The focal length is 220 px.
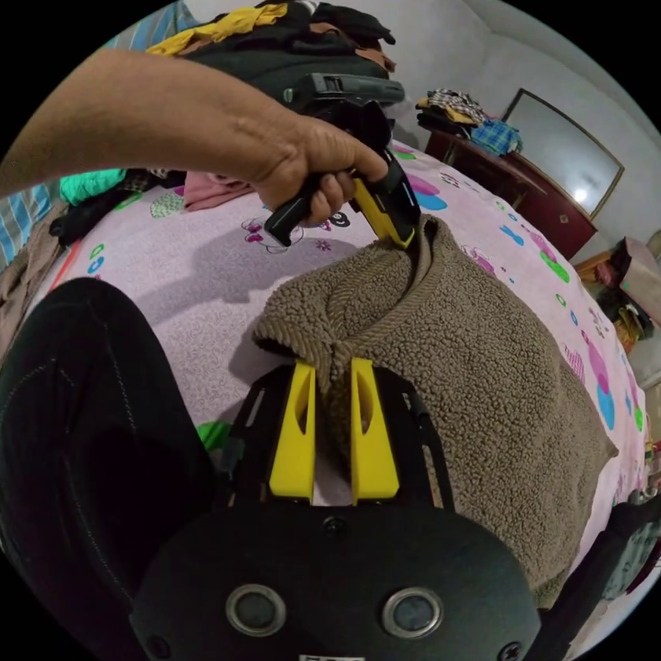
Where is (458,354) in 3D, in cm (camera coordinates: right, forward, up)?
(12.8, 19.7, -2.1)

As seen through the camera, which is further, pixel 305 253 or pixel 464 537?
pixel 305 253

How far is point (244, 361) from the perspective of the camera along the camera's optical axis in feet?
0.717

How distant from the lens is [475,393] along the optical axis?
0.178m

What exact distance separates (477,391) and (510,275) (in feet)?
1.164

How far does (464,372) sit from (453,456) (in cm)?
8.0

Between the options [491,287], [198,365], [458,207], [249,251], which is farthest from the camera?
[458,207]

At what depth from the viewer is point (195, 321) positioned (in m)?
0.238

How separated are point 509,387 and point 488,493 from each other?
110 mm

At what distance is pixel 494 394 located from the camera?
6.93 inches

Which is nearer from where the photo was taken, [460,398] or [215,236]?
[460,398]

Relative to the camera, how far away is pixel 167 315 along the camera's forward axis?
0.238 meters

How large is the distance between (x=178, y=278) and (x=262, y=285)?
0.130 m

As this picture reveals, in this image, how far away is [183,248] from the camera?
0.989 feet

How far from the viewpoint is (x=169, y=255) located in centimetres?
29.3

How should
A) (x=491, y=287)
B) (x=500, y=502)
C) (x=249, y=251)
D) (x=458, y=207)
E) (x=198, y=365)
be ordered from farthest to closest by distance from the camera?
(x=458, y=207)
(x=249, y=251)
(x=491, y=287)
(x=198, y=365)
(x=500, y=502)

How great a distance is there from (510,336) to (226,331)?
0.335m

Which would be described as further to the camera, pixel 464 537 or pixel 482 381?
pixel 482 381

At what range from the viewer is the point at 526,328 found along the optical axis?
21.5cm

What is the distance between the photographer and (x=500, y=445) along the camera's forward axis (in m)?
0.150

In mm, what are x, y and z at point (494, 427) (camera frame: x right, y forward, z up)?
(156, 159, -87)

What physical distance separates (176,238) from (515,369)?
52.7 centimetres

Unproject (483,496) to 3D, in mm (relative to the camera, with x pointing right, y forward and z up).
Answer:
(136, 128, -141)
